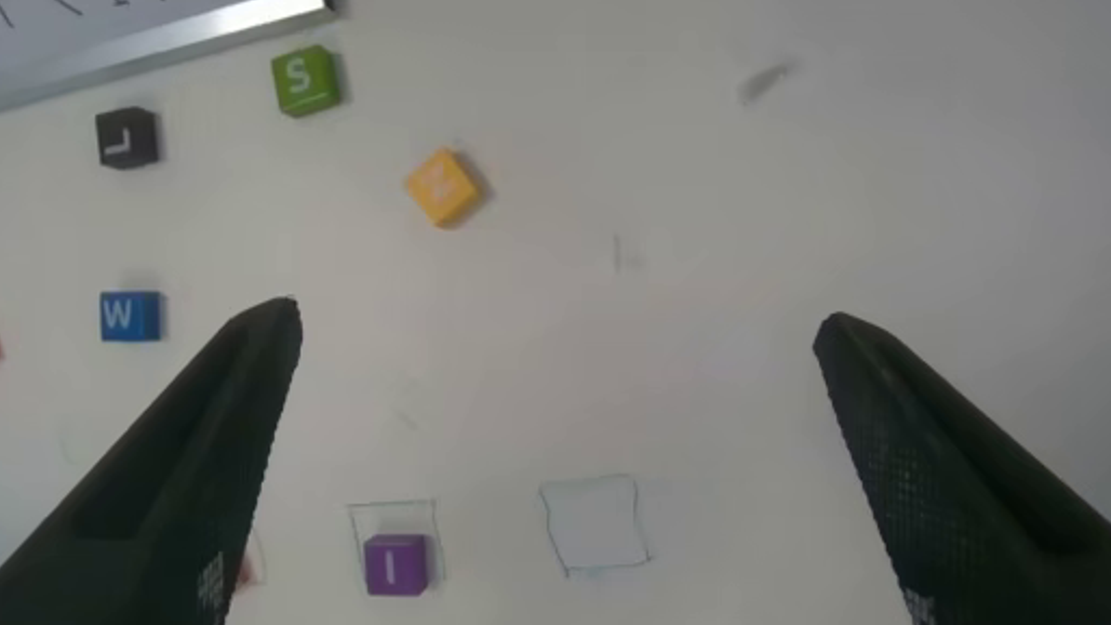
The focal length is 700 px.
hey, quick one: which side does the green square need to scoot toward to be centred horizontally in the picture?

Right.

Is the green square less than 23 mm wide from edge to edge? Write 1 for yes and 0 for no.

0

